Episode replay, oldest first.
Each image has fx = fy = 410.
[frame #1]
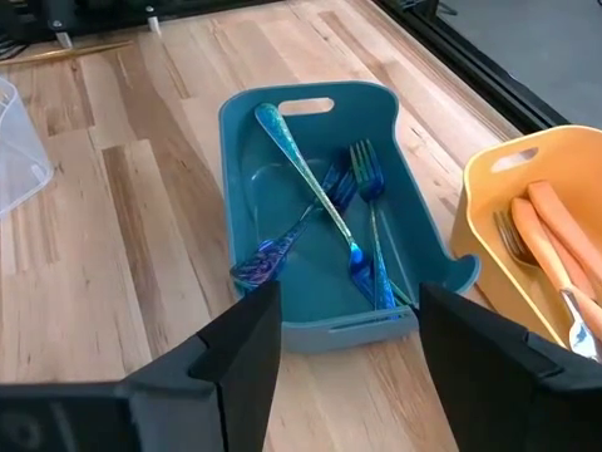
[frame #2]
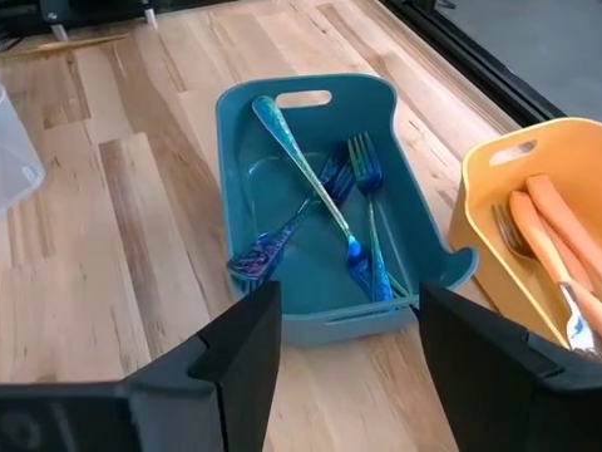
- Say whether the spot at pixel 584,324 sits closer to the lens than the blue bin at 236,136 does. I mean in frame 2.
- Yes
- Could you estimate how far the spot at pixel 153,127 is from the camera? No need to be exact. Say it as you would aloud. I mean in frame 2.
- Forty centimetres
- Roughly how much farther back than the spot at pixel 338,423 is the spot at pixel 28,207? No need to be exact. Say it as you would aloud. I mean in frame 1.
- Ten centimetres
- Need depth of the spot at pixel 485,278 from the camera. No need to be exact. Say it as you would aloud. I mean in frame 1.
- Twenty-nine centimetres
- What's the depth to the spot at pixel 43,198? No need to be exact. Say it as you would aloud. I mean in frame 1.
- Thirty-six centimetres
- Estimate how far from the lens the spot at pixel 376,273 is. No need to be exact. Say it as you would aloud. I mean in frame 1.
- Thirty-one centimetres
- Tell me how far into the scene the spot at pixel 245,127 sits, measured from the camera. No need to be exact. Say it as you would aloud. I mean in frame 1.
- Thirty-four centimetres
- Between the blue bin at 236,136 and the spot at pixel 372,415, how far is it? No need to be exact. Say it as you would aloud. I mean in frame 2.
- Twenty-three centimetres
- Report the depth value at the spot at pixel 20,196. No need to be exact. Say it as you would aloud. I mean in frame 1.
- Thirty-five centimetres
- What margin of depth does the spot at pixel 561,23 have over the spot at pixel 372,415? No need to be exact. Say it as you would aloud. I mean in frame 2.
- Two hundred three centimetres
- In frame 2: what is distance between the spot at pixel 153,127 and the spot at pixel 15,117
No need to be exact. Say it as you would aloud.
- Eleven centimetres
